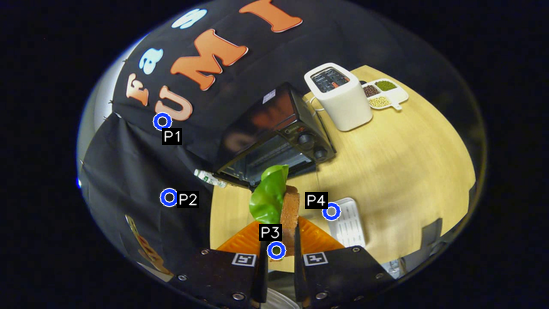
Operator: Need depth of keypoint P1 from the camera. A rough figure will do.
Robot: Around 73 centimetres.
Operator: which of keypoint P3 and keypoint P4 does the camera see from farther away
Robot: Keypoint P4.
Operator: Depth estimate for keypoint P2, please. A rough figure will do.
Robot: Around 86 centimetres.
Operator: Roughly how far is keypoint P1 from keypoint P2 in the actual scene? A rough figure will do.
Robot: Around 69 centimetres.
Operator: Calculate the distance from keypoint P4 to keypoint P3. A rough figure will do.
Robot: Around 26 centimetres.
